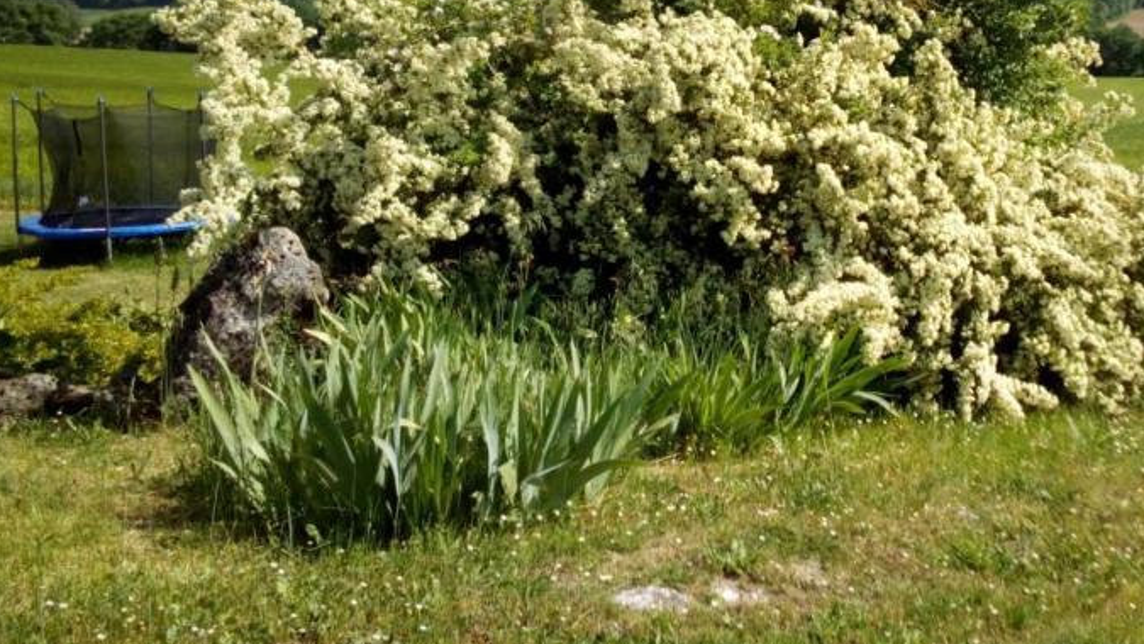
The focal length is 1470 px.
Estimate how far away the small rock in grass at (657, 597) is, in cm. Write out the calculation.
Opposite edges: (612, 598), (691, 600)
Actual size ~ 31.8 cm
Size in the image = sqrt((691 - 612)**2 + (600 - 598)**2) = 79 px
Distance from the camera = focal length * actual size / size in the image = 1470 * 31.8 / 79 = 591.7 cm
